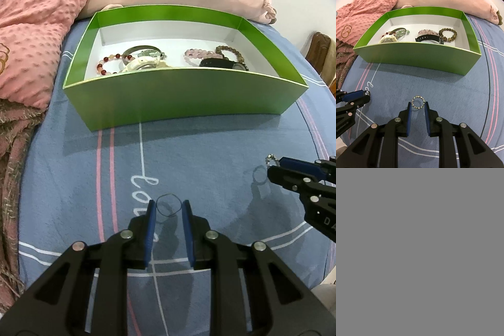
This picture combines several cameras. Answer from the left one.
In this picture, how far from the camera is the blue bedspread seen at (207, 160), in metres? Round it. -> 0.16 metres
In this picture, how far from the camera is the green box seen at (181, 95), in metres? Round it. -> 0.14 metres
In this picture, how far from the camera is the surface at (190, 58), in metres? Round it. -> 0.21 metres
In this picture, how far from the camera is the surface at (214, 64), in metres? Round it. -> 0.20 metres
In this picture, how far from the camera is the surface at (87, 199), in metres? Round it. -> 0.14 metres
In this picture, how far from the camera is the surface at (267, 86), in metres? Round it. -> 0.13 metres
